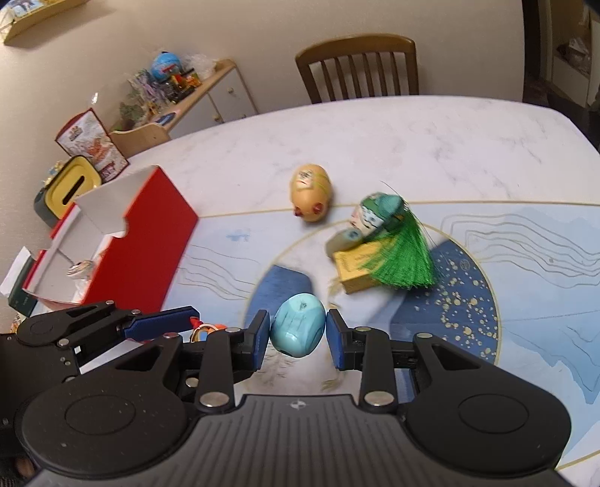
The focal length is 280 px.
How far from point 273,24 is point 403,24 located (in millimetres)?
505

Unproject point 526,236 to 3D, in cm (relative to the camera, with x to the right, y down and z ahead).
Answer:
(24.5, -1.4, 22.6)

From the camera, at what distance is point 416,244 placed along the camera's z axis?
0.23m

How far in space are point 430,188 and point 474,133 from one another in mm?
157

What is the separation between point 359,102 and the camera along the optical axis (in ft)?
1.57

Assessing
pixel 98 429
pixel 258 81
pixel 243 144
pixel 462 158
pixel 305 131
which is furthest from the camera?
pixel 258 81

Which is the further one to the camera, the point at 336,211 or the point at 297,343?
the point at 336,211

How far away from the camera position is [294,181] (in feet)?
1.03

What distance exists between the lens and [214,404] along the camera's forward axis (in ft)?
0.18

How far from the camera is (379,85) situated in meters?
0.93

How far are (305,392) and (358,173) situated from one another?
274 millimetres

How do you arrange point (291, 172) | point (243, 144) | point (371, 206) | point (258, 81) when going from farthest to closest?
point (258, 81)
point (243, 144)
point (291, 172)
point (371, 206)

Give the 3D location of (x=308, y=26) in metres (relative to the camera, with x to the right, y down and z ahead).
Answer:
(0.041, -0.871, 0.840)

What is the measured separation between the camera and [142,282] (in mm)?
294

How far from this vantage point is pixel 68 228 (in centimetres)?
40.2

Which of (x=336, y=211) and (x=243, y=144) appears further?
(x=243, y=144)

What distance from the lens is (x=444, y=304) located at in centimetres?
22.2

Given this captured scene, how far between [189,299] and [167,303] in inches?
1.46

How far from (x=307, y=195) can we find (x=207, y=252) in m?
0.15

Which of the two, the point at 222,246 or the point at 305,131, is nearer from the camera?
the point at 222,246

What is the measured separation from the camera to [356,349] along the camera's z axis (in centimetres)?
9.5

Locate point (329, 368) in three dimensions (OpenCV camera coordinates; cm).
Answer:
(2.7, 10.0, 22.2)

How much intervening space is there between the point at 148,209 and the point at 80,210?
10.76 inches
